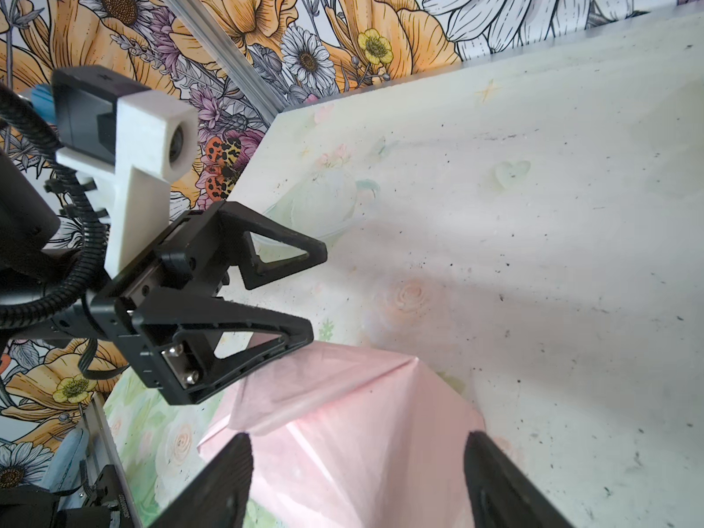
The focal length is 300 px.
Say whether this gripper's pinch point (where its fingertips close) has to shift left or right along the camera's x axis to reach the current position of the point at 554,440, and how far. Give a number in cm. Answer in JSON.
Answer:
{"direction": "right", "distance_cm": 13.8}

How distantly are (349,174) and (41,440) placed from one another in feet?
2.471

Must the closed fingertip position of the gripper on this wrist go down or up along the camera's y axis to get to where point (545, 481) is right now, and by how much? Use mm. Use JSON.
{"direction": "down", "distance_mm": 80}

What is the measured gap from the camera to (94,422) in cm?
57.2

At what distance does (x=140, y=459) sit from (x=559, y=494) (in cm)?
53.7

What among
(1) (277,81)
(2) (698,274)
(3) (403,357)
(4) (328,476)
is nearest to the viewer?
(4) (328,476)

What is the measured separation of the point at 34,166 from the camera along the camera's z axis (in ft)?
1.704

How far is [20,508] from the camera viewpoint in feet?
1.048

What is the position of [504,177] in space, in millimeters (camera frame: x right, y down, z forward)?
(160, -84, 310)

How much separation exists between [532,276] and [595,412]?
102mm

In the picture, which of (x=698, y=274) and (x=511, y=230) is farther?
(x=511, y=230)

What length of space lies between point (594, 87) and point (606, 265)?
0.625 ft

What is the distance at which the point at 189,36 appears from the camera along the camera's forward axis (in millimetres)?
649

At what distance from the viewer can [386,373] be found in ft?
0.474

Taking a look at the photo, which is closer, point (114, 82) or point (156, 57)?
point (114, 82)

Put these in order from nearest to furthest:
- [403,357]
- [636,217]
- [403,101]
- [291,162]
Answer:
[403,357], [636,217], [403,101], [291,162]

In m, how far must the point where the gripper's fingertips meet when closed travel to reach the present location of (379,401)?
0.048

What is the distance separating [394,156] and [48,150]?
1.177 feet

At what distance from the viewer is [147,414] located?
1.575ft

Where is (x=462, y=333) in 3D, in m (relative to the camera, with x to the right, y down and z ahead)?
(0.100, 0.059, 0.261)

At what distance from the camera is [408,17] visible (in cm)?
45.3

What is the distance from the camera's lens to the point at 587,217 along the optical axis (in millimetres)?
248

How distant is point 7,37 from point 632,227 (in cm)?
84.0

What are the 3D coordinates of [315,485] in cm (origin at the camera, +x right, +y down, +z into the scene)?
(-1.5, 9.0, 12.4)

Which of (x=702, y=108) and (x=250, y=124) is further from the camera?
(x=250, y=124)

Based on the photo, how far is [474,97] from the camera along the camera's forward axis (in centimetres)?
39.0

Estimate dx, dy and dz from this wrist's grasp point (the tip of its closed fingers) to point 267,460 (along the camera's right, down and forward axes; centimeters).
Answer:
(-4.1, 3.2, 4.6)
